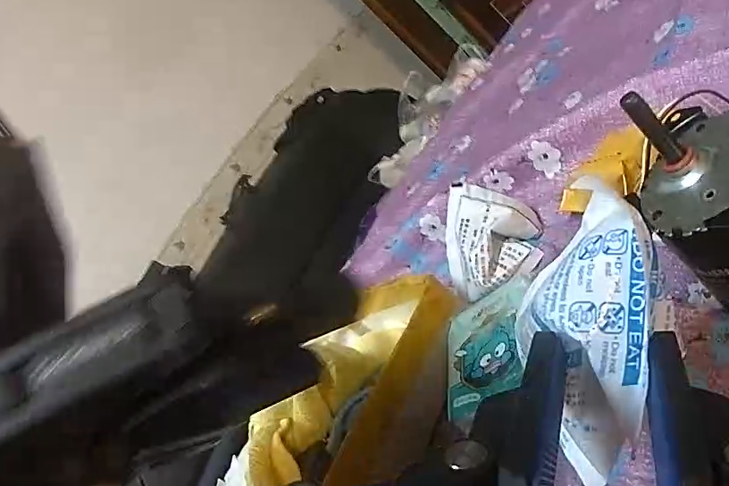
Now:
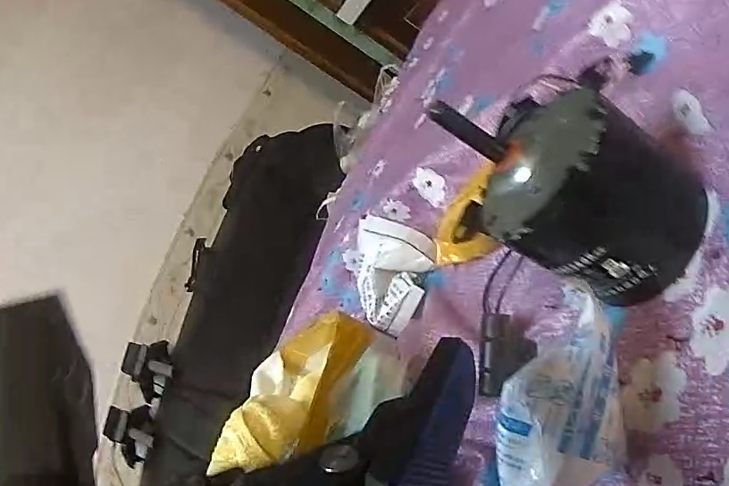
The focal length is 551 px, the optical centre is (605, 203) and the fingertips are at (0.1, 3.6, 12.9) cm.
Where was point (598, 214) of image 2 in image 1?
out of view
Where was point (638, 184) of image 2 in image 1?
out of view
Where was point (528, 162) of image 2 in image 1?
[699, 168]
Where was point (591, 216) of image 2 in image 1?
out of view
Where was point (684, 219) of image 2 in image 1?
out of view
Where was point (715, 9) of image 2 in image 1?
out of view
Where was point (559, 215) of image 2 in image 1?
out of view
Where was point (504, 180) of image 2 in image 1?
[671, 180]
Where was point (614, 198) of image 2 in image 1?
out of view
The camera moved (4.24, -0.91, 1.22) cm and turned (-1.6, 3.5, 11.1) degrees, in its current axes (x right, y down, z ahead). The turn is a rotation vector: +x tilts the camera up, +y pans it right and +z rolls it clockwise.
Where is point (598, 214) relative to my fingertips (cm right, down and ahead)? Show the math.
Same point in image 1: out of view, so can't triangulate
Depth by eye ≈ 15.6 cm
Right of the camera = (x - centre x) · depth / focal length = (598 - 605) · 15.6 / 551 = -0.2 cm
Down from the camera = (y - centre y) · depth / focal length = (214 - 203) · 15.6 / 551 = 0.3 cm
From the fingertips = (right, down, depth) - fingertips = (-0.2, 0.3, 15.6) - (0.1, 3.6, 12.9) = (-0.3, -3.3, 2.7) cm
Between the fingers? no
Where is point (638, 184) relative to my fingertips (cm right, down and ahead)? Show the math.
Same point in image 1: out of view, so can't triangulate
Depth by eye ≈ 16.1 cm
Right of the camera = (x - centre x) · depth / focal length = (638 - 605) · 16.1 / 551 = 1.0 cm
Down from the camera = (y - centre y) · depth / focal length = (184 - 203) · 16.1 / 551 = -0.6 cm
From the fingertips = (right, down, depth) - fingertips = (1.0, -0.6, 16.1) - (0.1, 3.6, 12.9) = (0.9, -4.2, 3.2) cm
Between the fingers? no
